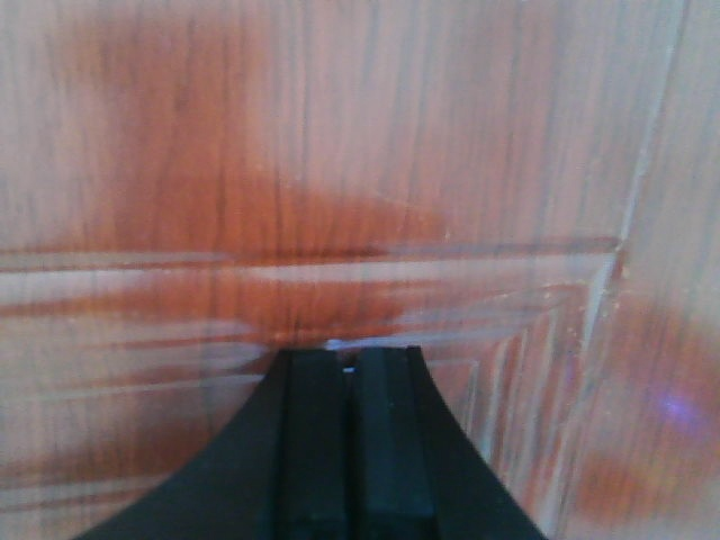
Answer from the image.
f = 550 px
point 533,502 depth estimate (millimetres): 145
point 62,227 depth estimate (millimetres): 101
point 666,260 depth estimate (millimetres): 127
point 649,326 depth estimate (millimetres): 132
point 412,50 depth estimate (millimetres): 102
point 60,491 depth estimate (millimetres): 119
